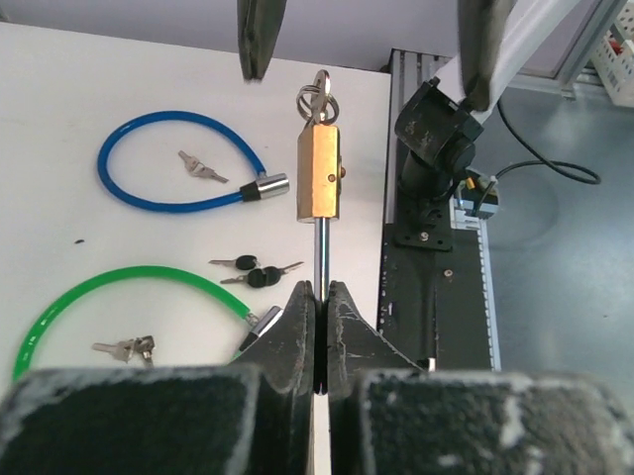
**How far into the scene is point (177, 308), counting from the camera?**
Roughly 0.46m.

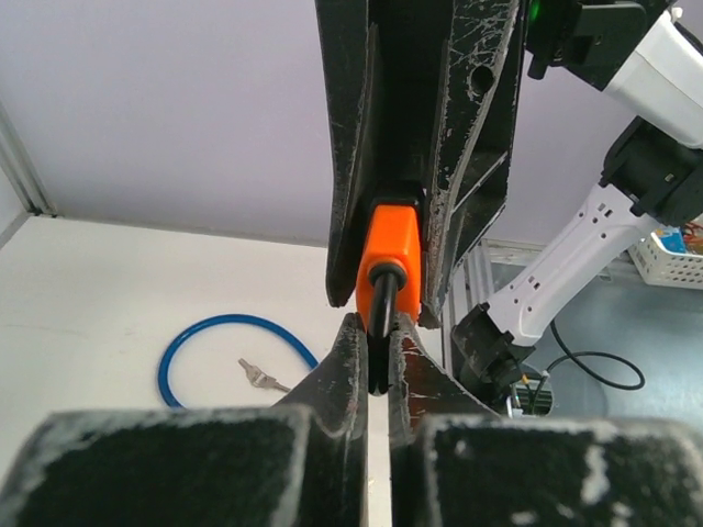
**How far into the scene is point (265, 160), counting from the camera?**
Roughly 0.79m.

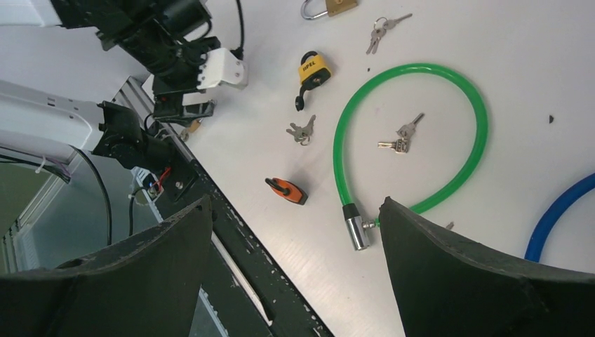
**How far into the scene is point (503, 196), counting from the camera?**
Roughly 0.33m.

